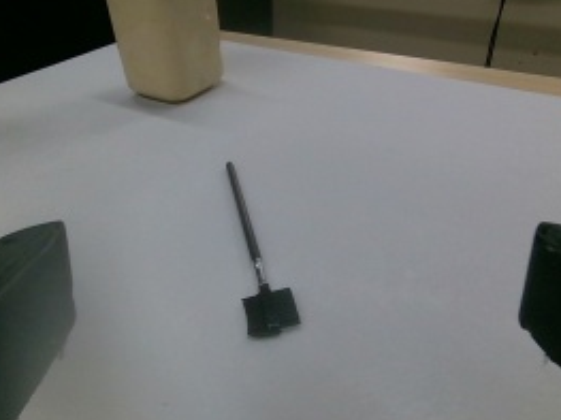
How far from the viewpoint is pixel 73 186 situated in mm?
337

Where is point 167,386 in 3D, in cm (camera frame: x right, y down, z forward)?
(-4.9, 7.7, 19.8)

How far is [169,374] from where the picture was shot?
0.668ft

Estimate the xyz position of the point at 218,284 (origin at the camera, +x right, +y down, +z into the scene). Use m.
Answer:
(-0.033, 0.040, 0.247)

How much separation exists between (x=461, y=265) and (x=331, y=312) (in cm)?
7.5

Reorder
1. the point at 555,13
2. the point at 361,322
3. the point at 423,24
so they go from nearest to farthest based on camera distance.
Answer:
1. the point at 361,322
2. the point at 555,13
3. the point at 423,24

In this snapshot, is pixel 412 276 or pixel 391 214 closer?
pixel 412 276

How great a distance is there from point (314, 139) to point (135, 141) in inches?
6.02

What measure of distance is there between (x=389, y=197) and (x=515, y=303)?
102mm

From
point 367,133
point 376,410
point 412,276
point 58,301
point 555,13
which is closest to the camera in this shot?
point 58,301

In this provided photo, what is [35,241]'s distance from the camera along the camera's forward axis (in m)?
0.08

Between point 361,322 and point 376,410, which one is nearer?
point 376,410

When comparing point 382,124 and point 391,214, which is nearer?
point 391,214

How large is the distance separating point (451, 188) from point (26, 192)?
11.81 inches

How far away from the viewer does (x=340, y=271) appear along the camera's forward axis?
25.0 cm

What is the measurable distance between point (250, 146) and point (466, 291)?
20.1 cm

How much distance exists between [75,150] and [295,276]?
0.804 ft

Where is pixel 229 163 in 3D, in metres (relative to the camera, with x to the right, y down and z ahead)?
(-0.038, -0.035, 0.343)

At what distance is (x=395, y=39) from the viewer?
1574 mm

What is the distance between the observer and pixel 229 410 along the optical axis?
0.19 metres

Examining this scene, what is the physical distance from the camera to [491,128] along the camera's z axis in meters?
0.37

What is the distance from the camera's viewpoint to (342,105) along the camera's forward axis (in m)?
0.42

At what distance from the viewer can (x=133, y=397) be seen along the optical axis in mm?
195
